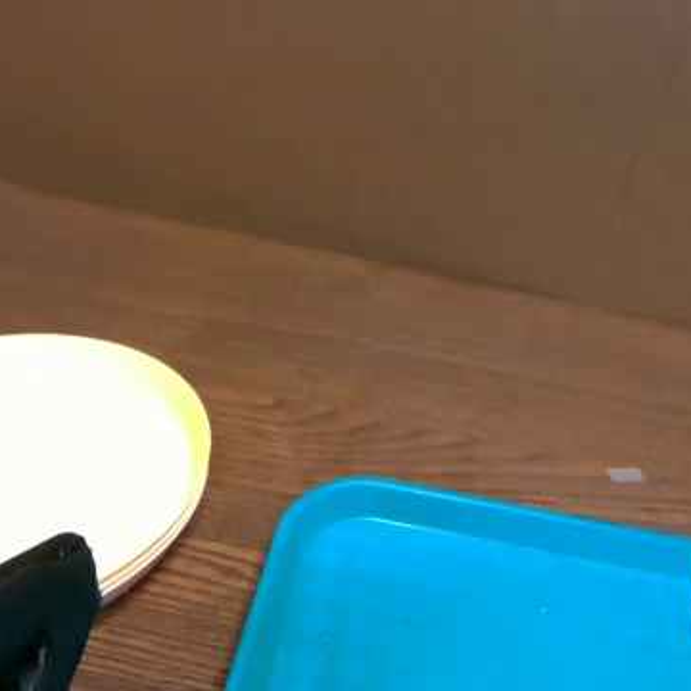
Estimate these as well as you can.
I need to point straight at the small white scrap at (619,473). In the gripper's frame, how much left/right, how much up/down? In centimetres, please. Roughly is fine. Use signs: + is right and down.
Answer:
[+14, +18]
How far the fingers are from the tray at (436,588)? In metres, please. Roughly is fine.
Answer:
0.21
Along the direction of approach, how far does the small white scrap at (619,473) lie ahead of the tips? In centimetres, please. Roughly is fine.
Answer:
25
